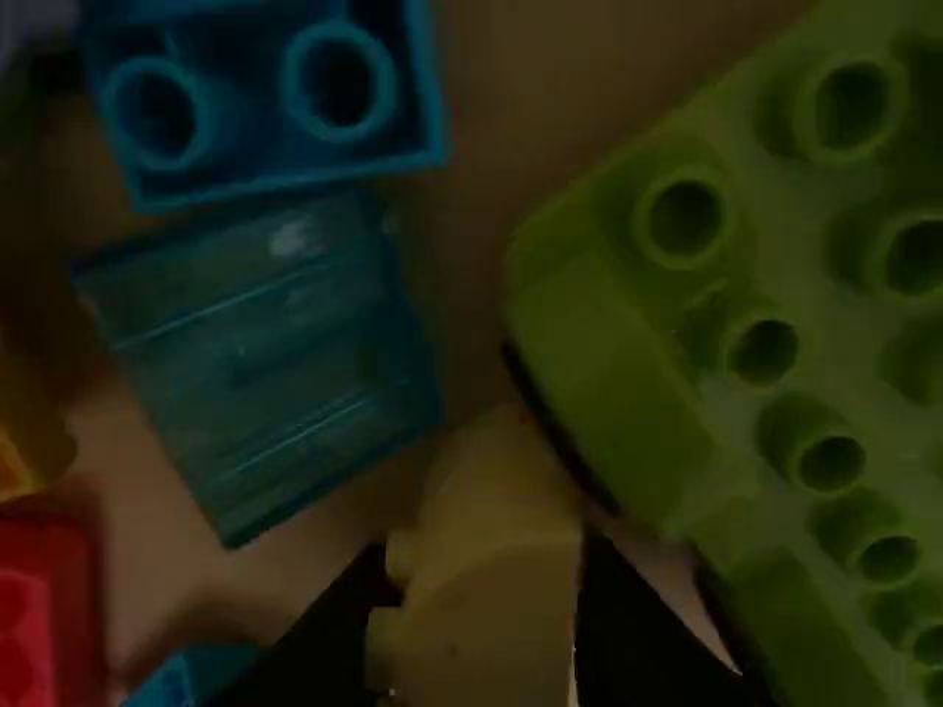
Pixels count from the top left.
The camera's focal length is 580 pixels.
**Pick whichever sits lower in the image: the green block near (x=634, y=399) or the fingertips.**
The fingertips are lower in the image.

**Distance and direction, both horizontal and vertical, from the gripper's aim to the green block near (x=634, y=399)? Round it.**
1 centimetre to the right and 4 centimetres up should do it.

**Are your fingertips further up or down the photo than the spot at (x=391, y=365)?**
In the photo, the fingertips appear further down.

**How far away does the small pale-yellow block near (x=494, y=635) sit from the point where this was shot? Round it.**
6 centimetres or so.

